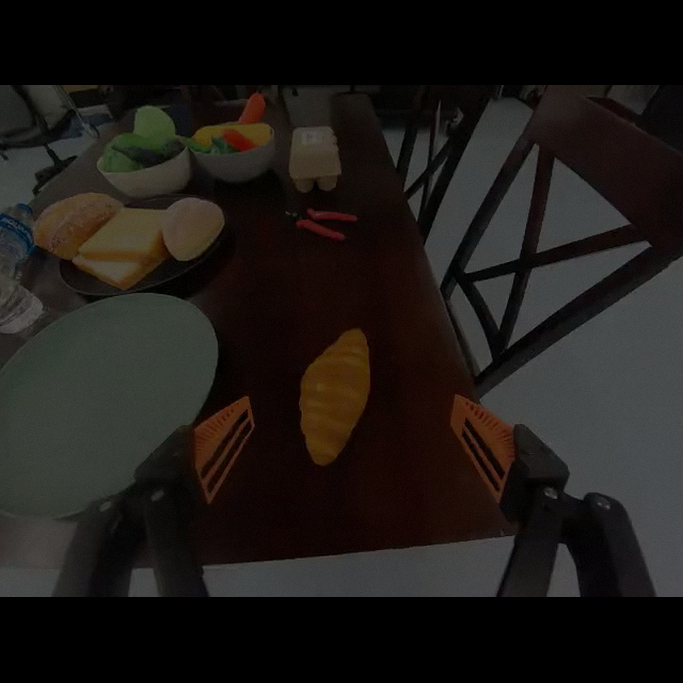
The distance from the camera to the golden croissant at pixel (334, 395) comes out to 22.7 centimetres.
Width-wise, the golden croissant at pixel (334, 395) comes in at 6.2 centimetres.
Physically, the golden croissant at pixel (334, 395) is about 11.4 centimetres in length.
